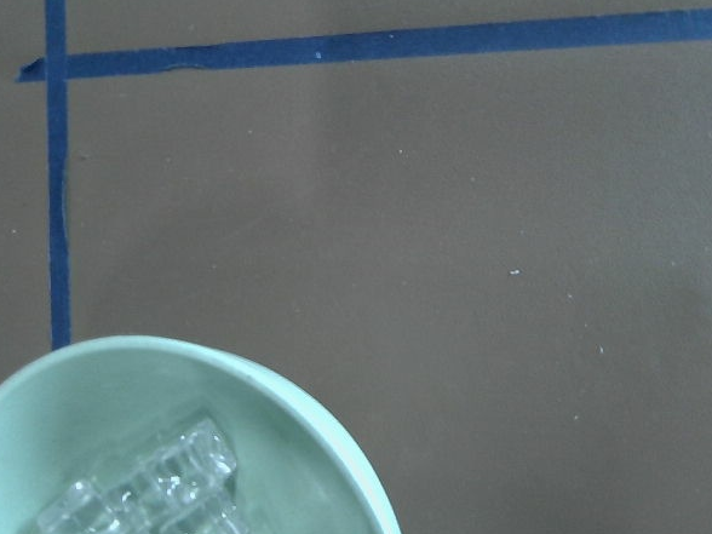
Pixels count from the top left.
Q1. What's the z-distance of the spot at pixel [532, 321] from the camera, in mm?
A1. Around 202 mm

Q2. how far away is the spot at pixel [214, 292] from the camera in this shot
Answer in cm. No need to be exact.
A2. Around 23 cm

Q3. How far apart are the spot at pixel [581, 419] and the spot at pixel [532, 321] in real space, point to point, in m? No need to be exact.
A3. Around 0.04 m

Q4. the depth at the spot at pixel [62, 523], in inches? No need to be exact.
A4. Around 7 in

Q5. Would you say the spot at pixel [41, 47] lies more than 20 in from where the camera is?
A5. No

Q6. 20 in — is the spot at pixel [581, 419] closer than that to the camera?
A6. Yes

